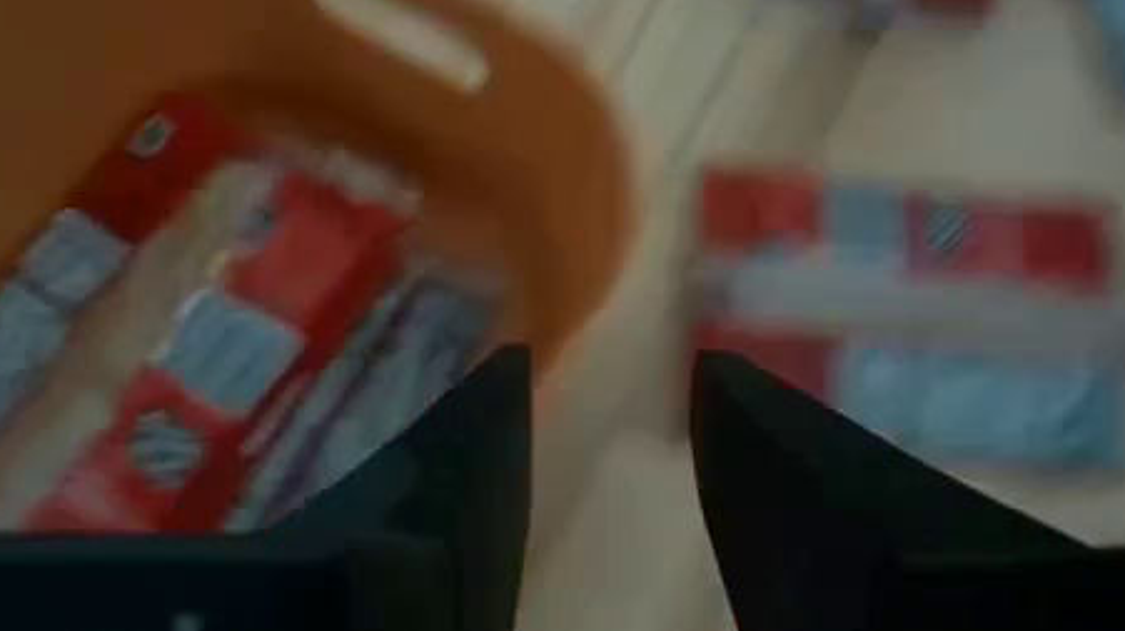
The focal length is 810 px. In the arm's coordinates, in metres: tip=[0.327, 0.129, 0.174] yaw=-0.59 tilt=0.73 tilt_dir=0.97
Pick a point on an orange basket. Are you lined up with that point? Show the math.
Orange basket: pixel (522, 140)
Where the gripper would land if lowered vertically: (575, 498)
Error right in the image ~ -0.017 m
Error up in the image ~ 0.094 m
Image right, in the arm's axes = (cos(yaw), sin(yaw)) = (cos(-0.59), sin(-0.59)) = (0.831, -0.556)
Image up, in the arm's axes = (-sin(yaw), cos(yaw)) = (0.556, 0.831)
Move = error right * image right + error up * image up = -0.017 * (0.831, -0.556) + 0.094 * (0.556, 0.831) = (0.038, 0.088) m
New position = tip + move = (0.327, 0.129) + (0.038, 0.088) = (0.365, 0.217) m
Length of the move = sqrt(0.038**2 + 0.088**2) = 0.096 m
Lined up (within 0.02 m)? 0.096 >= 0.02, so no
